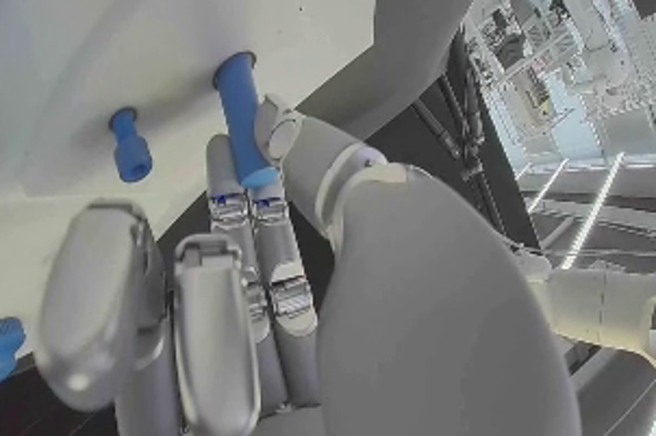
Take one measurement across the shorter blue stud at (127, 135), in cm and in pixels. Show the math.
Physical size ≈ 2.3 cm
Edges: (121, 111), (138, 180)
Apparent size = √((138 - 121)² + (180 - 111)²) = 71 px
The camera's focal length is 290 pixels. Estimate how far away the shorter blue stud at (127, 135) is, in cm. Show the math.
Depth = focal length × physical size / apparent size = 290 × 2.3 / 71 = 9.4 cm
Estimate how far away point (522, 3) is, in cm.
272.3
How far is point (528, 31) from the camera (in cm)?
277.4
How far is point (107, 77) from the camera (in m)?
0.071
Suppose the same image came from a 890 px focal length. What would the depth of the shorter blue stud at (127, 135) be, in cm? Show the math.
Depth = focal length × physical size / apparent size = 890 × 2.3 / 71 = 28.8 cm
